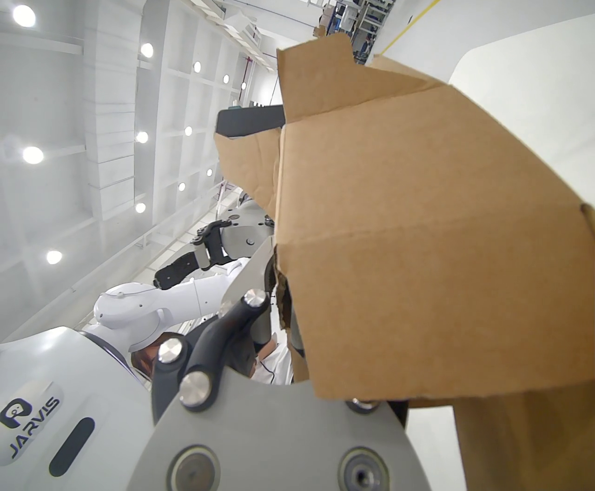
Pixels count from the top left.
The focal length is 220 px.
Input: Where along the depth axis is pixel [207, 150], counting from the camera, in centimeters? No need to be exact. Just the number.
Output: 599
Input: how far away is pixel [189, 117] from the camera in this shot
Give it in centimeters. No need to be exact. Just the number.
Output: 504
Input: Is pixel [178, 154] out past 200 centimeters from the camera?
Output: yes
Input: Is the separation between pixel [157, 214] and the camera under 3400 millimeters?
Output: no
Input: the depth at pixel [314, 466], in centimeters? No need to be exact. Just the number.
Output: 4
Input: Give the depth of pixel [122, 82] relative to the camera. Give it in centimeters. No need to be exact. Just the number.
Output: 360
